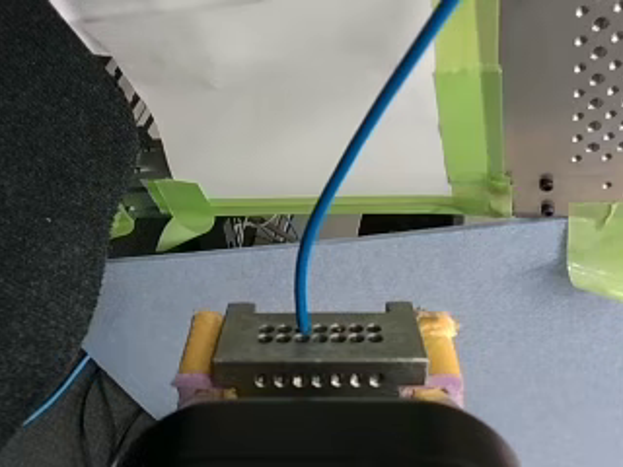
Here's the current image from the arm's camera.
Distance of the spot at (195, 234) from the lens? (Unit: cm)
59.8 centimetres

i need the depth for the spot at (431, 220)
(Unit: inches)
20.4 inches

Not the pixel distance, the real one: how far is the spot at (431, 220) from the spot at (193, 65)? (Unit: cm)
23.8 centimetres

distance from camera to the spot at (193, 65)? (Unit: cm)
43.6 centimetres

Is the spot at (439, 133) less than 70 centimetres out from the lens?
yep

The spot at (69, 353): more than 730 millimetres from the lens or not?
nope

